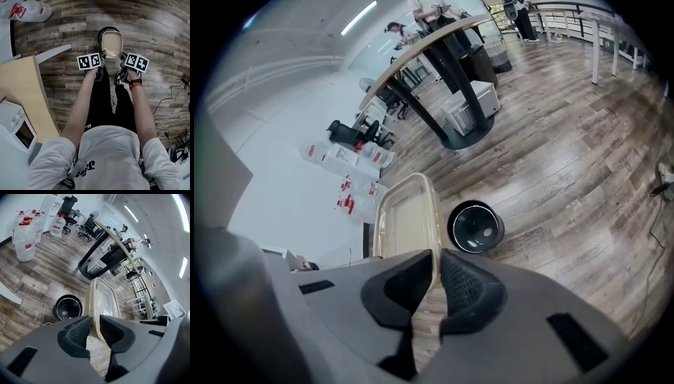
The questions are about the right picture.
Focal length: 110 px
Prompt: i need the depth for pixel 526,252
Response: 48.1 centimeters

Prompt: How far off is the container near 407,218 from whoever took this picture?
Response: 16.3 centimeters

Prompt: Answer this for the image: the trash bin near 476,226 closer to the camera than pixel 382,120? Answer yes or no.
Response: Yes

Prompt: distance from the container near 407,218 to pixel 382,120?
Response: 453.3 centimeters

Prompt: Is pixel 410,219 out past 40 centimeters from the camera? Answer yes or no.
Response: No

